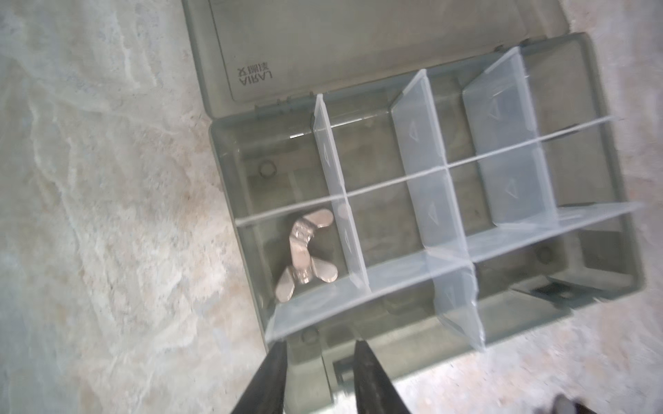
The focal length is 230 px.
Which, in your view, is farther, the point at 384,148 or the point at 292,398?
the point at 384,148

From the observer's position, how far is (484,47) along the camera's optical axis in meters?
0.220

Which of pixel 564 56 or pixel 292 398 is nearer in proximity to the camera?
pixel 292 398

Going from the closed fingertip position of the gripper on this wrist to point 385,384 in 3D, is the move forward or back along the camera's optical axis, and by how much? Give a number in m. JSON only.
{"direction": "back", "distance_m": 0.027}

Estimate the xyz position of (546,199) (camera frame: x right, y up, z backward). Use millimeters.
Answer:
(166, 15, -169)

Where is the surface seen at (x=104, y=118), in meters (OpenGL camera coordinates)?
(-0.178, 0.080, -0.191)

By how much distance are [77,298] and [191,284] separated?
0.296 ft

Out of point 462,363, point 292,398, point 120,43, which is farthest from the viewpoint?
point 462,363

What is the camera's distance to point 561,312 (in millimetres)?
179

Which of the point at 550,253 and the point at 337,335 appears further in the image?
the point at 550,253

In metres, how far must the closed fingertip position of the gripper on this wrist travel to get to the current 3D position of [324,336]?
0.121

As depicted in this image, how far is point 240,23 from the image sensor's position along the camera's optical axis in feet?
0.652

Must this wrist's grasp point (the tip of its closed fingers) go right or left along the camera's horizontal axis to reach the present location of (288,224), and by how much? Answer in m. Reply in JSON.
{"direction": "left", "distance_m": 0.027}

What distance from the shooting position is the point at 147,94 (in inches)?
7.63

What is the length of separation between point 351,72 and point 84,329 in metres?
0.304

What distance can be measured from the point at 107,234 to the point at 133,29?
0.161 metres

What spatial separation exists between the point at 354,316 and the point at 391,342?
0.140 ft

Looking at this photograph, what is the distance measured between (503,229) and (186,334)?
0.943 ft

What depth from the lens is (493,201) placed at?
21.2cm

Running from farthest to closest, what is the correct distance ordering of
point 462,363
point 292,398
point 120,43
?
point 462,363
point 120,43
point 292,398

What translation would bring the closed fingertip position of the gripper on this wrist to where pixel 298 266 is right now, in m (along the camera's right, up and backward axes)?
(-0.017, 0.017, -0.089)

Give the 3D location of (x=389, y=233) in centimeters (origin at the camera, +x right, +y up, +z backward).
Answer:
(6.3, -1.1, -21.1)

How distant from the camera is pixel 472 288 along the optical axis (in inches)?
6.20

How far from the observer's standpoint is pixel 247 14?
0.199 meters

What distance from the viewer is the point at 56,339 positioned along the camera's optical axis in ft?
0.614

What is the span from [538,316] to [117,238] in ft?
1.136

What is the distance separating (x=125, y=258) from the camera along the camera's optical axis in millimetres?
192
